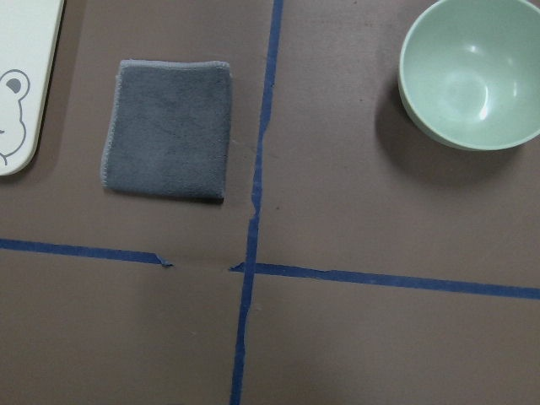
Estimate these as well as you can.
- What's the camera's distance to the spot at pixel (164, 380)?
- 36.0cm
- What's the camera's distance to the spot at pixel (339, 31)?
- 38.2cm
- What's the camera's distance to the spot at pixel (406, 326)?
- 35.2cm
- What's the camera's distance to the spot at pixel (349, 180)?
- 36.7cm
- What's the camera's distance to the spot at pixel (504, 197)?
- 35.8cm
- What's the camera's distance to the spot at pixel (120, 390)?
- 36.1cm
